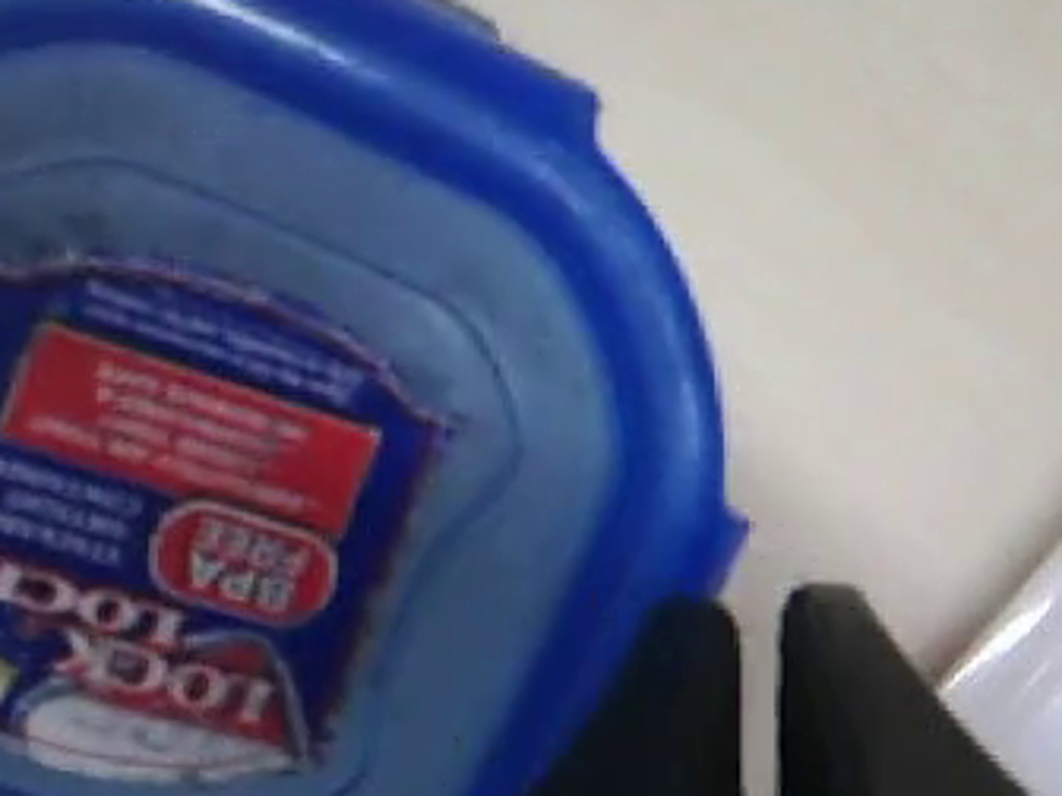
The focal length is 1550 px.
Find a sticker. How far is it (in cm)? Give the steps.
Location: (146, 500)
Opposite edges: (47, 762), (225, 286)
Span in the image = √((225 − 47)² + (762 − 286)²) = 508 px
Physical span ≈ 4.1 cm
Depth = focal length × physical span / span in the image = 1550 × 4.1 / 508 = 12.5 cm
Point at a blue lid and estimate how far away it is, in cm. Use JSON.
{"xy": [203, 405], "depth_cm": 12.8}
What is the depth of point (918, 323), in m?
0.320
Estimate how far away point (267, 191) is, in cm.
12.8
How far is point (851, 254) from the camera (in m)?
0.321
